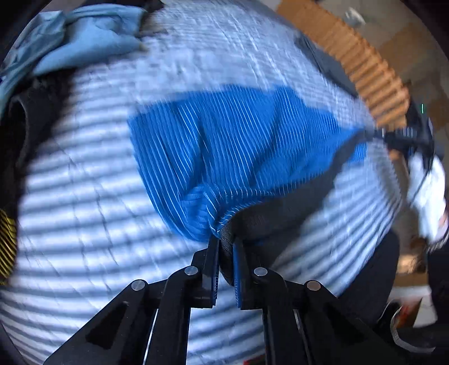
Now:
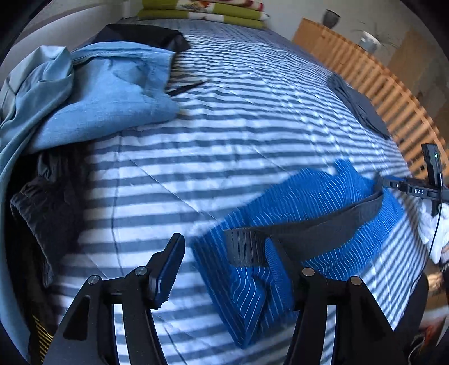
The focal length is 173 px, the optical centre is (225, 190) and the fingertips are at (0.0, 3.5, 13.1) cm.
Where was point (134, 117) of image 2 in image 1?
[106, 49]
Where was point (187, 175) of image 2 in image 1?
[138, 82]
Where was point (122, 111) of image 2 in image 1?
[98, 45]
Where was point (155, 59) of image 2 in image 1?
[127, 13]
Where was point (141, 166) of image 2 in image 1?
[106, 80]
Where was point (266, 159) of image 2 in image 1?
[205, 75]
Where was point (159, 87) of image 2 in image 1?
[129, 33]
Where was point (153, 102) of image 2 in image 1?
[121, 39]
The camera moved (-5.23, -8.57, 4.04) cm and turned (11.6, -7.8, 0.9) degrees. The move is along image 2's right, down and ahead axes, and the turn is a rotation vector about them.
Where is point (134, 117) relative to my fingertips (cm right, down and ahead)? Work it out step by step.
Match in image 1: (106, 49)
Lens distortion: too large to triangulate
Estimated depth: about 14.8 cm
Right of the camera: about -9.3 cm
Down from the camera: about -7.5 cm
From the fingertips = (right, down, depth) - fingertips = (-9.3, -7.5, 14.8) - (0.0, 3.5, 13.1) = (-9.3, -11.0, 1.7) cm
Is that point where the fingertips would close? no
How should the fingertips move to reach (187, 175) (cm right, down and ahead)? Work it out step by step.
Match in image 1: (138, 82)
Lens distortion: too large to triangulate
Estimated depth: about 17.0 cm
Right of the camera = (x - centre x) * depth / focal length = (187 - 225) * 17.0 / 173 = -3.7 cm
Down from the camera = (y - centre y) * depth / focal length = (175 - 190) * 17.0 / 173 = -1.5 cm
From the fingertips = (right, down, depth) - fingertips = (-3.7, -1.5, 17.0) - (0.0, 3.5, 13.1) = (-3.7, -5.0, 3.9) cm
Is that point where the fingertips would close? no
